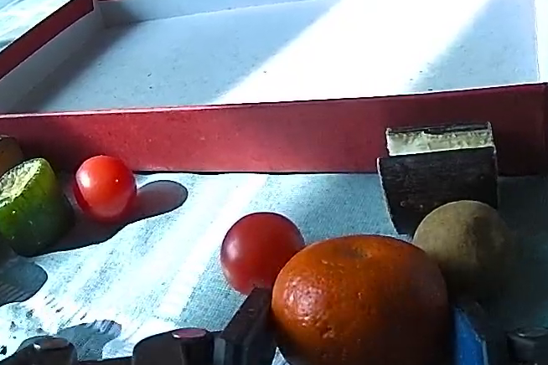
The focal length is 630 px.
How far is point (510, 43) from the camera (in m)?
0.30
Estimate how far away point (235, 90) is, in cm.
30.8
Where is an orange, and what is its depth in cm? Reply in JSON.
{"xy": [360, 307], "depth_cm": 12.2}
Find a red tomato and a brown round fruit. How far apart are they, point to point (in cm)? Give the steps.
Red tomato: at (261, 249), depth ≈ 18.2 cm
Brown round fruit: at (465, 244), depth ≈ 16.5 cm
Gap in the image plane ≈ 5.7 cm
Depth gap = 18.2 - 16.5 = 1.7 cm
Distance = sqrt(gap in the image plane^2 + depth gap^2) = sqrt(5.7^2 + 1.7^2) = 5.9 cm
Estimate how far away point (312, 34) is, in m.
0.35
